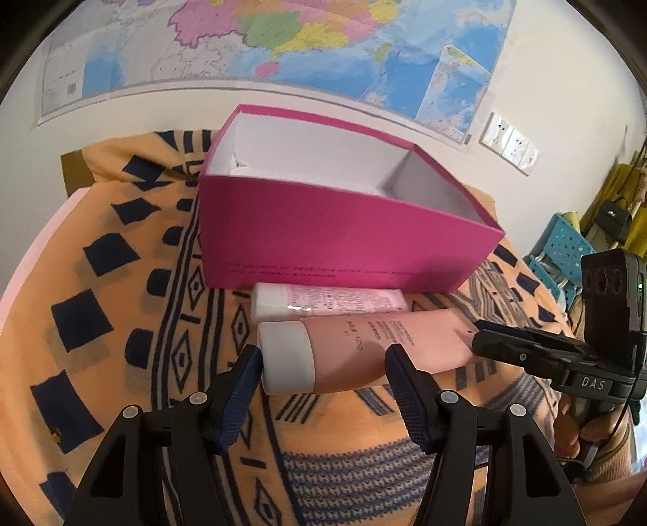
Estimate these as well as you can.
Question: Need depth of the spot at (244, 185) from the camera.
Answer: 13.4 centimeters

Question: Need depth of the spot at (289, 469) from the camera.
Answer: 12.2 centimeters

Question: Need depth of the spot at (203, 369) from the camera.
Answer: 15.1 centimeters

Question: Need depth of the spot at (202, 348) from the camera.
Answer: 16.1 centimeters

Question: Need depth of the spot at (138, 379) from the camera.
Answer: 12.7 centimeters

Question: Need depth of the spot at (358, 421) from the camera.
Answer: 15.7 centimeters

